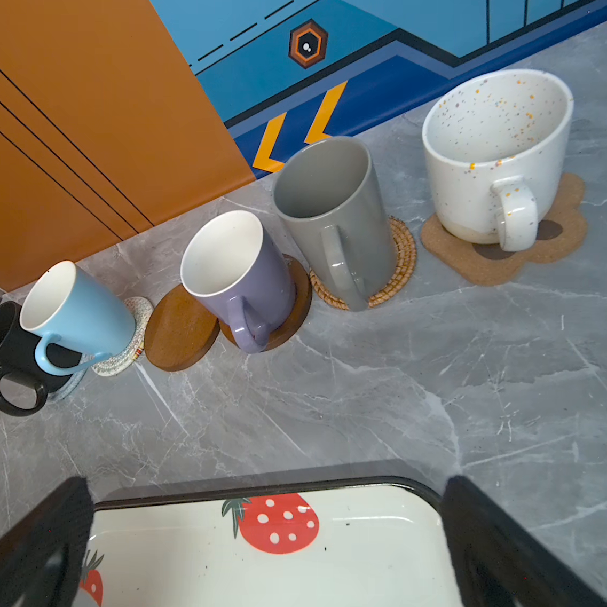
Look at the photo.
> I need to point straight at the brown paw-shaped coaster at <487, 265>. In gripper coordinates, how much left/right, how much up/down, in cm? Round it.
Right 18 cm / down 3 cm.
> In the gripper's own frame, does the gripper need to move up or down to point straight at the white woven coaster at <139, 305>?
Down.
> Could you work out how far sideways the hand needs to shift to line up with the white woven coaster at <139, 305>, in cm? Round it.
Left 17 cm.
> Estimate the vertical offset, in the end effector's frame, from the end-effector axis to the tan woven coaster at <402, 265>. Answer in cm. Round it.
Down 4 cm.
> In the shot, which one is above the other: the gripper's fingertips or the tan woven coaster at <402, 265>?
The tan woven coaster at <402, 265>.
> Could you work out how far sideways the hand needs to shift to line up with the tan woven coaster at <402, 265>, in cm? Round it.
Right 13 cm.
